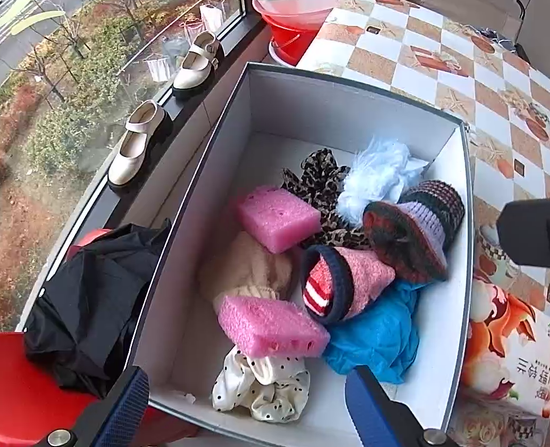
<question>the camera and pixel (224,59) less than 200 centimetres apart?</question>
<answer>Yep.</answer>
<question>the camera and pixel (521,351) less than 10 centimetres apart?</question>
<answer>Nope.</answer>
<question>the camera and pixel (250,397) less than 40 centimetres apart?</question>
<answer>Yep.</answer>
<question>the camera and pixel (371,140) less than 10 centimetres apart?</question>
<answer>Nope.</answer>
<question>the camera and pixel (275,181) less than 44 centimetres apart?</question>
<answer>Yep.</answer>
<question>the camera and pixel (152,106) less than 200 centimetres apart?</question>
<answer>Yep.</answer>
